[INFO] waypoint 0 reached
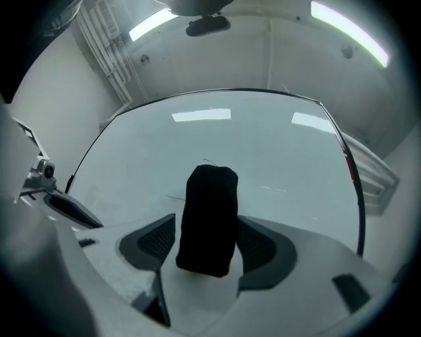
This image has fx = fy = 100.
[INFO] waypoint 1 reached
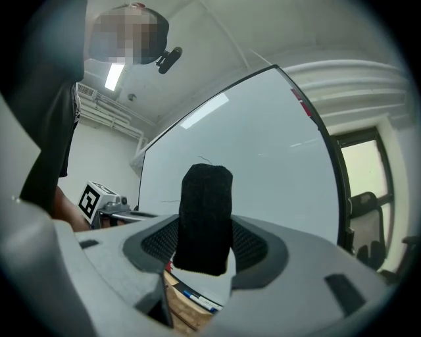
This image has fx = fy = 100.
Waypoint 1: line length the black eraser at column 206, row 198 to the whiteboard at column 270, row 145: 25.8 cm.
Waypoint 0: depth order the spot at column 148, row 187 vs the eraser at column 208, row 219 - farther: The spot at column 148, row 187.
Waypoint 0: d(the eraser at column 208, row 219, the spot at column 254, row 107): 29.7 cm.
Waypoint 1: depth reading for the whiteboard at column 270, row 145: 25.7 cm.
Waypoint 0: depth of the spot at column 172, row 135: 23.9 cm.
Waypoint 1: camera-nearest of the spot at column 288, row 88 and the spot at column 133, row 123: The spot at column 288, row 88.
